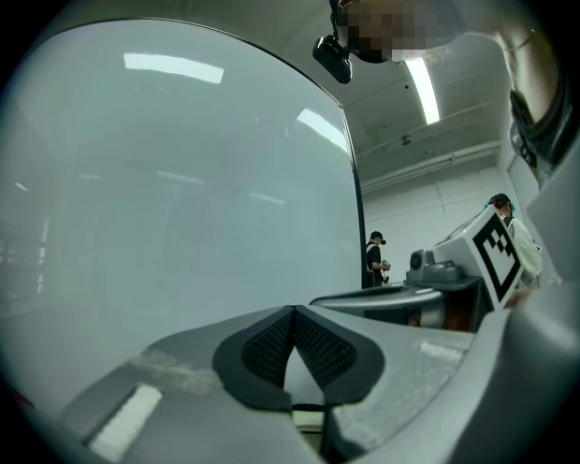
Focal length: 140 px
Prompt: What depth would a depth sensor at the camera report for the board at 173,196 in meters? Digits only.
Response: 0.11

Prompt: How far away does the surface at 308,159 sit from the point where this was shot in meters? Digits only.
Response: 0.21

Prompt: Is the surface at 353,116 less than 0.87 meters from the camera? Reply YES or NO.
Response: NO

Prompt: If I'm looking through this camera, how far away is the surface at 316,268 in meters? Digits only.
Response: 0.20

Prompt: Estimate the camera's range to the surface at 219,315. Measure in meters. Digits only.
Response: 0.12

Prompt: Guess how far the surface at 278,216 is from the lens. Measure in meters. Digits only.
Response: 0.17

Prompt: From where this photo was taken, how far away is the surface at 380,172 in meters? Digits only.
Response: 2.80

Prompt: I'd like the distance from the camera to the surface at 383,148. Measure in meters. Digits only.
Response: 2.54

